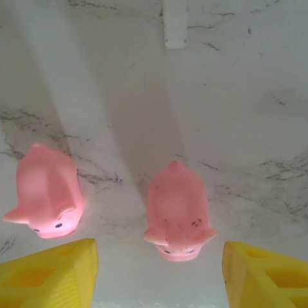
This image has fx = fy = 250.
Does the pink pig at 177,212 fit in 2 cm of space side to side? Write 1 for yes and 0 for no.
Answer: 0
